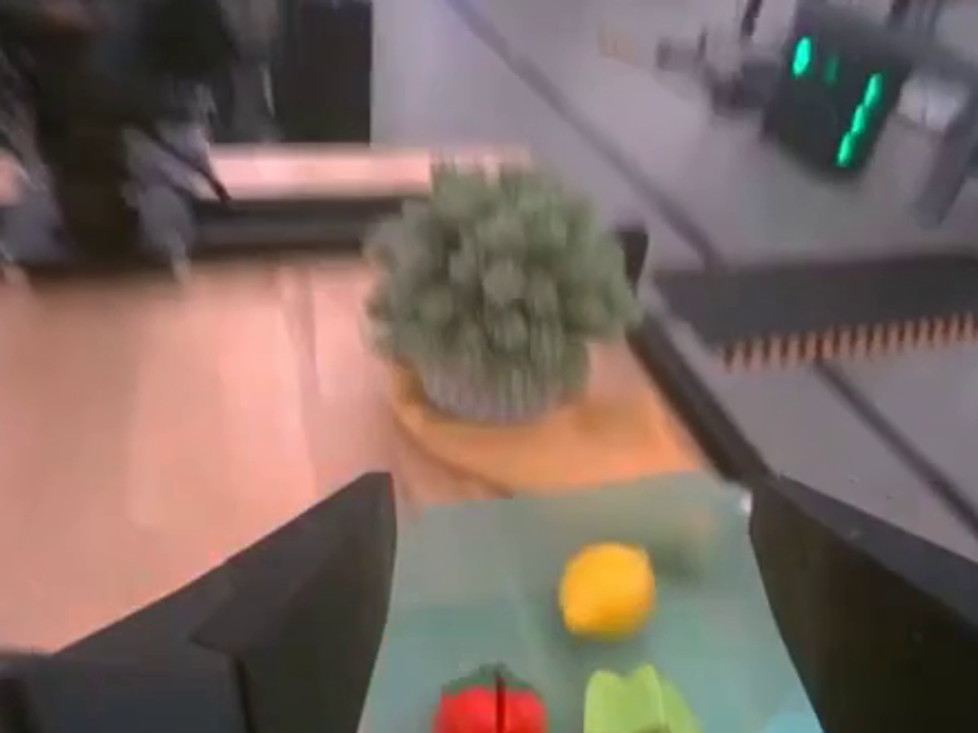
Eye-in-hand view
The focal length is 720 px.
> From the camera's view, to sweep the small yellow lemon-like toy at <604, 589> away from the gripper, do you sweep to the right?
yes
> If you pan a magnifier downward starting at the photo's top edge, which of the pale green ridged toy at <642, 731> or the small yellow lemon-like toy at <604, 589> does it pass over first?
the small yellow lemon-like toy
